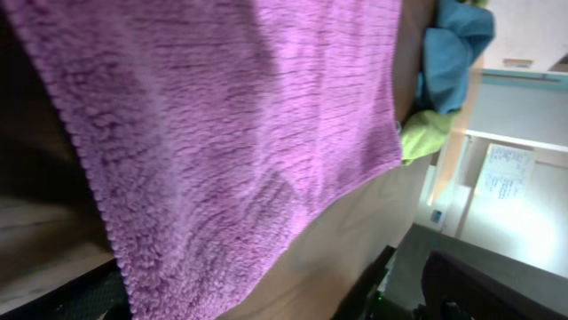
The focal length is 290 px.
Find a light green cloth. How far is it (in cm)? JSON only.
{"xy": [427, 127], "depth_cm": 42.7}
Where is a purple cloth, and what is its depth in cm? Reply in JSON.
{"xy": [222, 97], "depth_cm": 12.5}
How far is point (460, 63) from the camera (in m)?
0.407
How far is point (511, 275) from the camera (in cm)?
265.6
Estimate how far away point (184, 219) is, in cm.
11.8
